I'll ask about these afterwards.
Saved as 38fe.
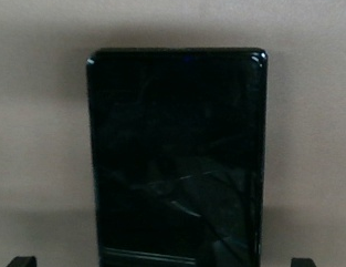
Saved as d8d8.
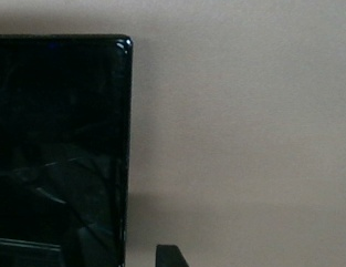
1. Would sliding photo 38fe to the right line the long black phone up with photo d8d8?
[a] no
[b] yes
[a]
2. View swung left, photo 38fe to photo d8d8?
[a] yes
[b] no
[b]
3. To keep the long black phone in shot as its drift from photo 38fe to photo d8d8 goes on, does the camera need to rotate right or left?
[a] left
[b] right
[a]
